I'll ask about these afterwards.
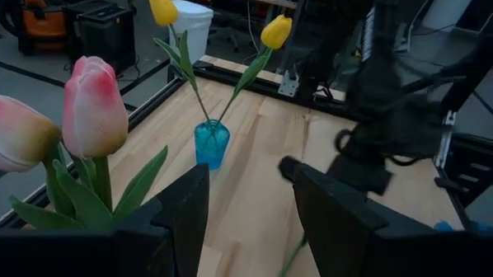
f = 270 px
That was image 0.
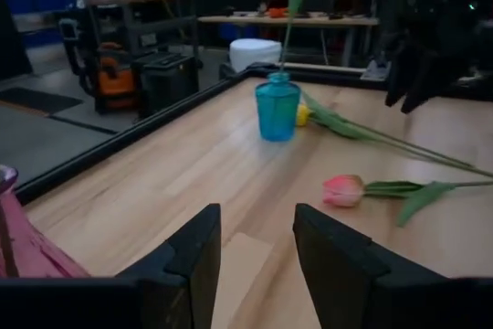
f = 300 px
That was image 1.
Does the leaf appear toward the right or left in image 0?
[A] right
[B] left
[B]
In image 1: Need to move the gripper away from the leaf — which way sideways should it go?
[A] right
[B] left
[B]
